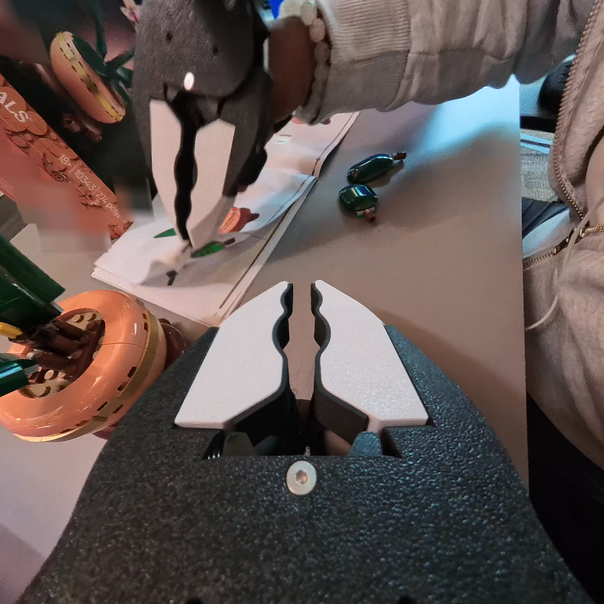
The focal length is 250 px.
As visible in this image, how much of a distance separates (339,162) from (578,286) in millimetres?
238

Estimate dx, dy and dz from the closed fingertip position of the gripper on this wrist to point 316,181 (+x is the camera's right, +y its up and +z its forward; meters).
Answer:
(0.016, 0.124, 0.136)

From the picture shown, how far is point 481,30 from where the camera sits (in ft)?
0.596

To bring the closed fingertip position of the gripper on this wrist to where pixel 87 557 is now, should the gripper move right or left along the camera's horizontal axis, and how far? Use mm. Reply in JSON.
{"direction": "left", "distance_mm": 35}

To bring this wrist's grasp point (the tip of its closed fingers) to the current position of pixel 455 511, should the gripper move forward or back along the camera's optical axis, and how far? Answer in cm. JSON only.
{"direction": "back", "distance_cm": 9.9}

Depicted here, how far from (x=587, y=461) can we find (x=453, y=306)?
147 mm

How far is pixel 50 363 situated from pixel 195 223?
11.6 cm

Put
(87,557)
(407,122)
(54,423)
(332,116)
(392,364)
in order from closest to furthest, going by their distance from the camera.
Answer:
(87,557) < (392,364) < (54,423) < (407,122) < (332,116)

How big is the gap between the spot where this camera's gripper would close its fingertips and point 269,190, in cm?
18.6

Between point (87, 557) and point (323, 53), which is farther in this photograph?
point (323, 53)

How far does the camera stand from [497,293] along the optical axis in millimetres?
180

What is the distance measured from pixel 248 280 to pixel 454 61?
236 mm

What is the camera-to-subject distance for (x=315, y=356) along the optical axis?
0.596 feet

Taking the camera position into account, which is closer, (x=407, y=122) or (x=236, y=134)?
(x=236, y=134)

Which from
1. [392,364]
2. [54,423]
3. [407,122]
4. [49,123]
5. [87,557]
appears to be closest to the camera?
[87,557]

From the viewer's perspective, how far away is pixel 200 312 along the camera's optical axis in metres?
0.218

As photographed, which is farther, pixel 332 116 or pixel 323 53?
pixel 332 116

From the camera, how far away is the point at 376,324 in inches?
3.76

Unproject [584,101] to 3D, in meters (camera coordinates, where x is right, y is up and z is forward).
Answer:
(0.175, 0.125, 0.158)

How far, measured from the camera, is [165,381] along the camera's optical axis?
7.5 centimetres

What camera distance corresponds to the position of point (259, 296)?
11.2cm

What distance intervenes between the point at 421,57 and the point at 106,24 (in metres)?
0.278

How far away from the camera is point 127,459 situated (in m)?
0.057

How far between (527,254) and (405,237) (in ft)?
0.323

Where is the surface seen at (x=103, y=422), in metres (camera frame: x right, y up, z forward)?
(-0.098, -0.060, 0.126)

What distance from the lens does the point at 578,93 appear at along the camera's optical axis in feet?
0.513

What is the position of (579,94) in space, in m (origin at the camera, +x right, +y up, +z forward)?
(0.172, 0.128, 0.156)
